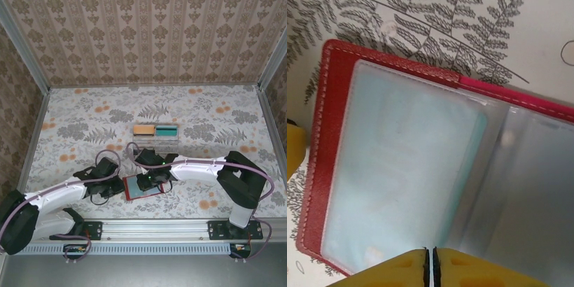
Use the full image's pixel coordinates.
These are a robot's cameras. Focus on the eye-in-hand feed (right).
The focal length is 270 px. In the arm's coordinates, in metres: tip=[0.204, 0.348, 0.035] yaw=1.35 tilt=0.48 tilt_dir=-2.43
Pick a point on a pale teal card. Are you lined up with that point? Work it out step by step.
Pale teal card: at (405, 171)
Spot straight below the gripper: (446, 240)
Error right in the picture ≈ -0.016 m
Error up in the picture ≈ 0.027 m
Picture right, in the arm's axes = (cos(yaw), sin(yaw)) = (cos(1.35), sin(1.35)) = (0.219, 0.976)
Picture up, in the arm's axes = (-sin(yaw), cos(yaw)) = (-0.976, 0.219)
Move = error right * picture right + error up * picture up = -0.016 * (0.219, 0.976) + 0.027 * (-0.976, 0.219) = (-0.030, -0.010) m
Goal = tip + move = (0.204, 0.348) + (-0.030, -0.010) = (0.174, 0.338) m
Length of the move = sqrt((-0.030)^2 + (-0.010)^2) = 0.032 m
Lined up (within 0.02 m)? 0.032 >= 0.02, so no
